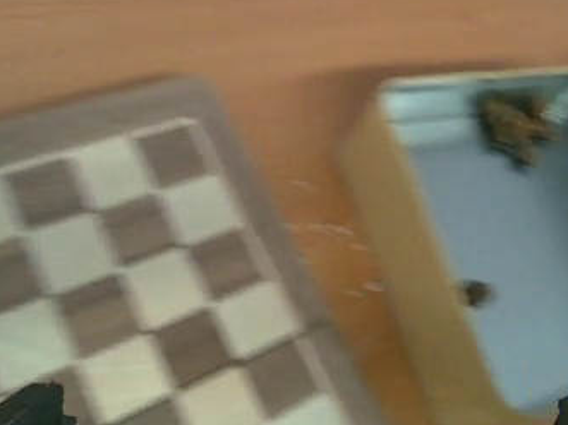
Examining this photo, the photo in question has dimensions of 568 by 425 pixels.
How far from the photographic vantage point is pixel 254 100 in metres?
0.389

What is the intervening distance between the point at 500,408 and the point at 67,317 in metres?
0.191

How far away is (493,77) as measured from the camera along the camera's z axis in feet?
1.292

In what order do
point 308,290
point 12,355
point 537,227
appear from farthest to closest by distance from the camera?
point 537,227
point 308,290
point 12,355

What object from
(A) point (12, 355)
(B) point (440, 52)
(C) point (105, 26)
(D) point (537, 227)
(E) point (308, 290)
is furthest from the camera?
(B) point (440, 52)

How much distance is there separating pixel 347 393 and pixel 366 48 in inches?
9.05

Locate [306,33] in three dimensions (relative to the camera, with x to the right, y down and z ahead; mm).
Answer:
(14, -114, 423)

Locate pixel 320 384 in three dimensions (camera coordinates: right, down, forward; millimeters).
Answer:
(17, 78, 306)

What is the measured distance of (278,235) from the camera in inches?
13.00

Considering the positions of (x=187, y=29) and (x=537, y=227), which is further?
(x=537, y=227)

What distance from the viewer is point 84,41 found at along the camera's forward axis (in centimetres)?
36.6

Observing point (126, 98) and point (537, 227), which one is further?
point (537, 227)

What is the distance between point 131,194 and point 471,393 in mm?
183

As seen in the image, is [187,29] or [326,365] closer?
[326,365]

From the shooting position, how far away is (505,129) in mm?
428

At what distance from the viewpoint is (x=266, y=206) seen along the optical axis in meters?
0.334

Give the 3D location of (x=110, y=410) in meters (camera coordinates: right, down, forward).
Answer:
(-0.069, 0.079, 0.273)

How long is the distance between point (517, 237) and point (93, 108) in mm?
261

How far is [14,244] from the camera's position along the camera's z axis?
0.287m

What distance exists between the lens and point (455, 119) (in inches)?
17.08

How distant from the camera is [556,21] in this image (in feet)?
1.702

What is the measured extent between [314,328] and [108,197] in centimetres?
11.2

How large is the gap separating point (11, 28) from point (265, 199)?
164 mm
